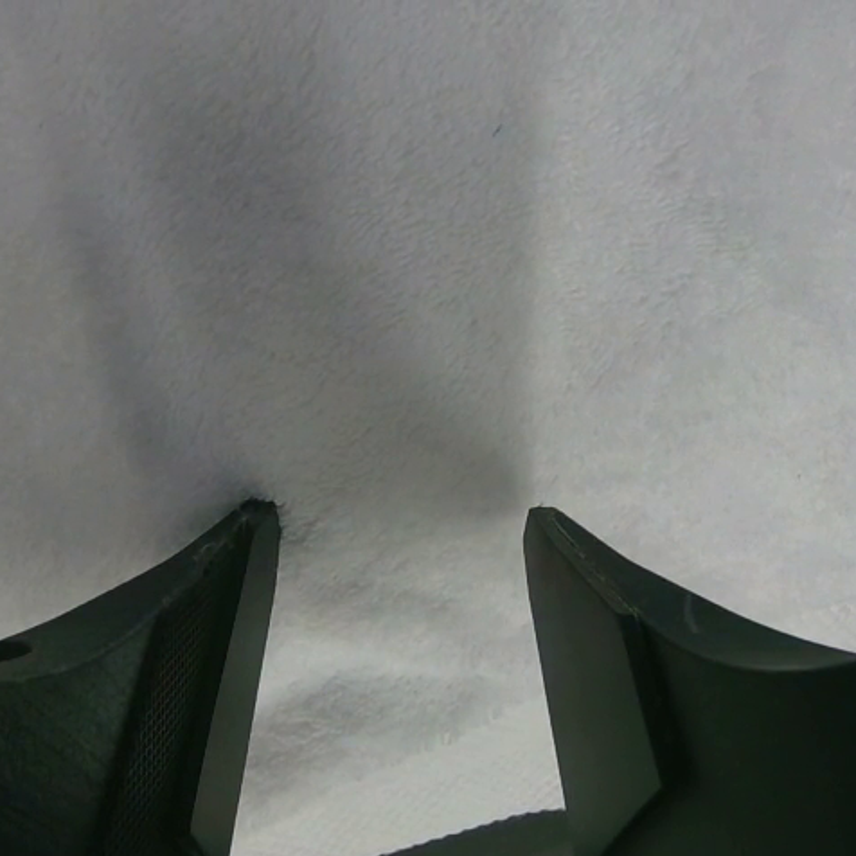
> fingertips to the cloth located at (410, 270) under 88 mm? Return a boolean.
true
